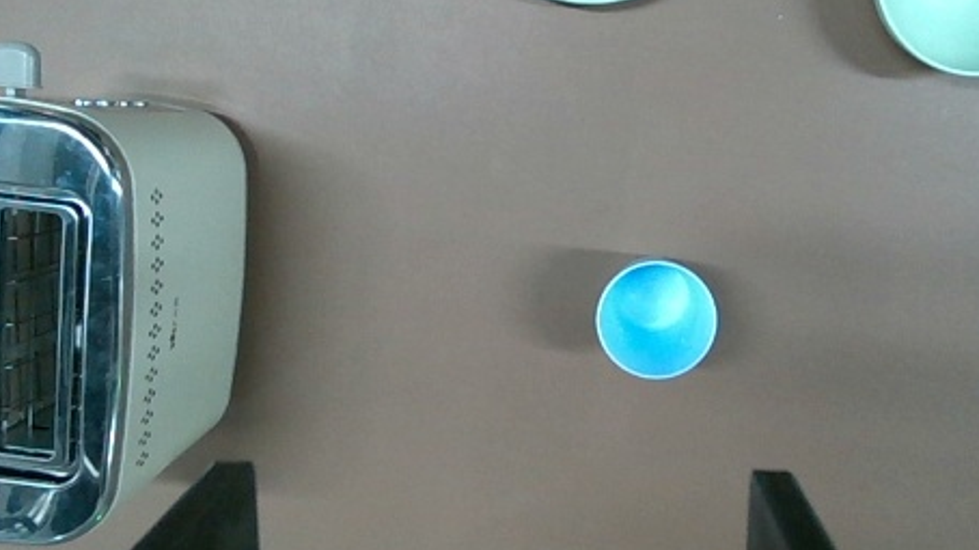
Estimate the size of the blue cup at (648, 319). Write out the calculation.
Physical size ≈ 8.2 cm
Edge pixels: (598, 319), (716, 319)
Size in pixels = 716 − 598 = 118 px
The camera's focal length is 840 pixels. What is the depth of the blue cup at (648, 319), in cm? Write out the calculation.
Depth = focal length × physical size ÷ size in pixels = 840 × 8.2 ÷ 118 = 58.4 cm
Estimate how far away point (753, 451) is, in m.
0.629
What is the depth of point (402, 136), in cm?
61.7
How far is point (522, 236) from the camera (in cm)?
62.0
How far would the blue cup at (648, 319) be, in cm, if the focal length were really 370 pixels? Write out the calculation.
Depth = focal length × physical size ÷ size in pixels = 370 × 8.2 ÷ 118 = 25.7 cm
